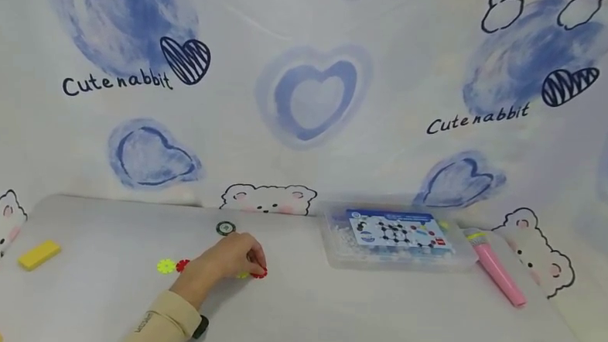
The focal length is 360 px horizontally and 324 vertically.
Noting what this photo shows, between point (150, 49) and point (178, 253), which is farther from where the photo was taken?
point (178, 253)

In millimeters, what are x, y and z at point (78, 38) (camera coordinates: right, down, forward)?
(-308, -202, 457)

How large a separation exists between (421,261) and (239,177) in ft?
1.294

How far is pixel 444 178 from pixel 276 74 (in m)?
0.463

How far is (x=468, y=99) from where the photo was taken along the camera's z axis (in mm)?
669

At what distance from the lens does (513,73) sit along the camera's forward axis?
2.119ft

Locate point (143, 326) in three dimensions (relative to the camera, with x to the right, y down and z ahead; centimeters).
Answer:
(-19.3, 20.9, 40.1)

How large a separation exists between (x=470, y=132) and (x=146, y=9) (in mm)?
591

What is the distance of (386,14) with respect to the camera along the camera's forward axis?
0.522 meters

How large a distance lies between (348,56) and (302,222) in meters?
0.406

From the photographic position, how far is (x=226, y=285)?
0.603 meters

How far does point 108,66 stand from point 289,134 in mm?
294

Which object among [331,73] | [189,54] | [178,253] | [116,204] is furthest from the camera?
[116,204]

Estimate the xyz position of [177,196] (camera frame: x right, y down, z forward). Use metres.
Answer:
(-0.264, 0.060, 0.717)

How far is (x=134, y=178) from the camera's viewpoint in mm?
659

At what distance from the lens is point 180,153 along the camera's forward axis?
63.5 centimetres

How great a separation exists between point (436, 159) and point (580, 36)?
0.281 metres

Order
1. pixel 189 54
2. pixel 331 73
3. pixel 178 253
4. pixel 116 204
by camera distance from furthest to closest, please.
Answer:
pixel 116 204, pixel 178 253, pixel 331 73, pixel 189 54

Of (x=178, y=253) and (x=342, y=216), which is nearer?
(x=178, y=253)

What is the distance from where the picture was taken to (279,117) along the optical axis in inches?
21.16

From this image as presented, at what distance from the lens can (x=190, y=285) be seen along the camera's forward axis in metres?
0.468

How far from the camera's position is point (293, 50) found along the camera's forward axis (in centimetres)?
46.9
